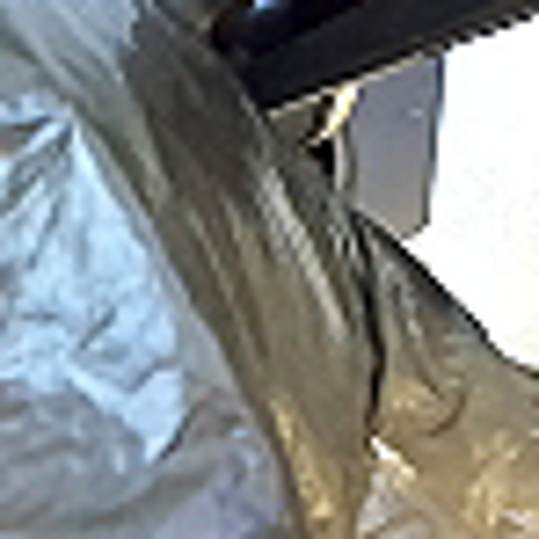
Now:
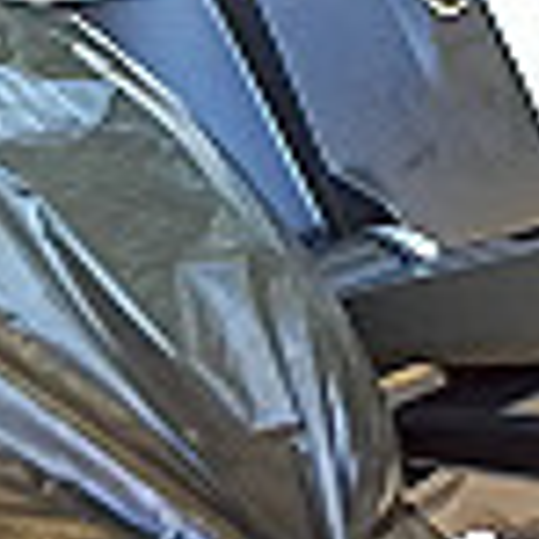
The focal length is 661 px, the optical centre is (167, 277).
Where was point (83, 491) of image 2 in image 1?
out of view
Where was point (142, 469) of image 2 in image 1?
out of view
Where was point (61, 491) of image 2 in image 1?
out of view
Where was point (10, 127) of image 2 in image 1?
out of view
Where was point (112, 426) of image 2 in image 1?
out of view
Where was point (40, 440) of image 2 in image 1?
out of view
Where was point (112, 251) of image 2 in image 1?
out of view
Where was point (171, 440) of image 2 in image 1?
out of view
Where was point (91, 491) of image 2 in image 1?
out of view
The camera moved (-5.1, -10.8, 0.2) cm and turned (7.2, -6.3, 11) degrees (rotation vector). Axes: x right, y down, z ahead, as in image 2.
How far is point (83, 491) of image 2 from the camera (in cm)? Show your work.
Same point in image 1: out of view, so can't triangulate
Depth by eye ~ 12.5 cm
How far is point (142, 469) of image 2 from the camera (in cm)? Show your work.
Same point in image 1: out of view, so can't triangulate
Depth by eye ~ 12.4 cm
